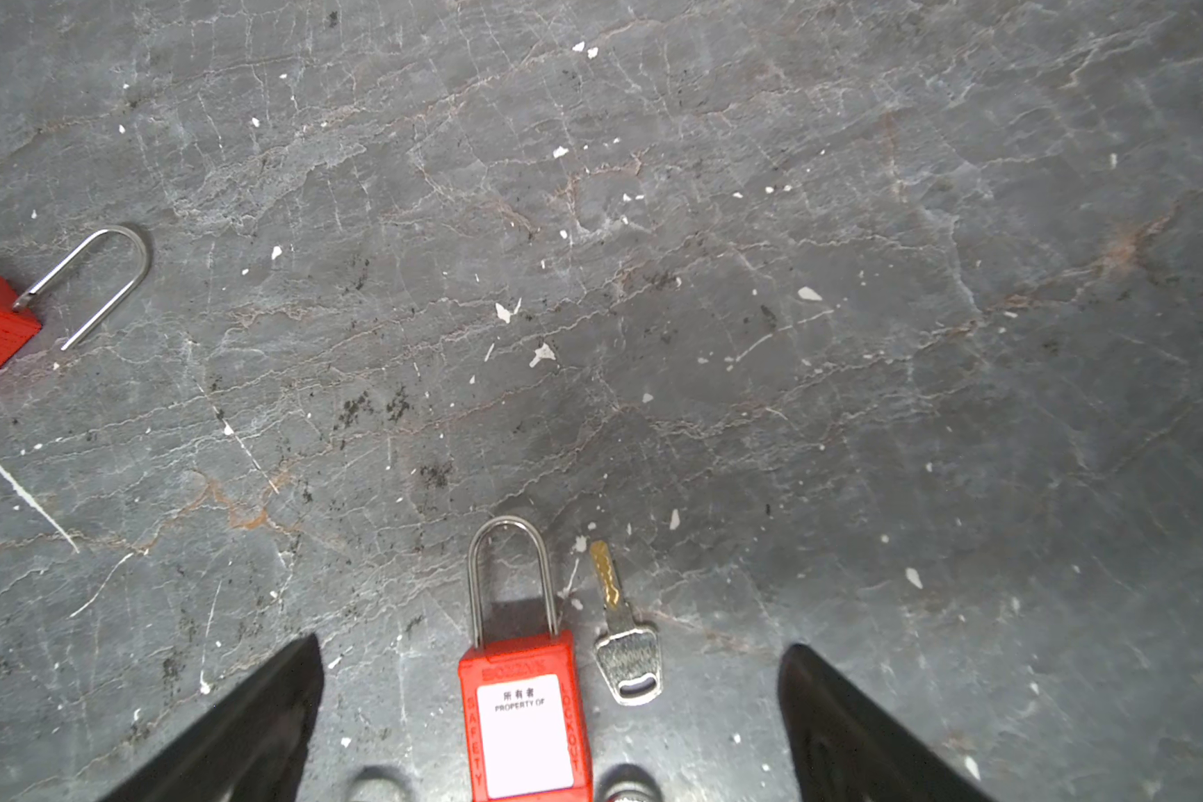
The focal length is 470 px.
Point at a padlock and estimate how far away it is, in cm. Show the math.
Position in the image: (530, 763)
Opposite edges: (458, 672), (574, 660)
Apparent size = √((574 - 458)² + (672 - 660)²) = 117 px
Real size ≈ 3.9 cm
Depth = focal length × real size / apparent size = 470 × 3.9 / 117 = 15.7 cm
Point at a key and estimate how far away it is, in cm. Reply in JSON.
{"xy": [627, 650], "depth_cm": 17.2}
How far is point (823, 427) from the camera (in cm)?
18.1
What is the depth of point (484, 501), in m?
0.187
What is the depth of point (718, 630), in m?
0.171
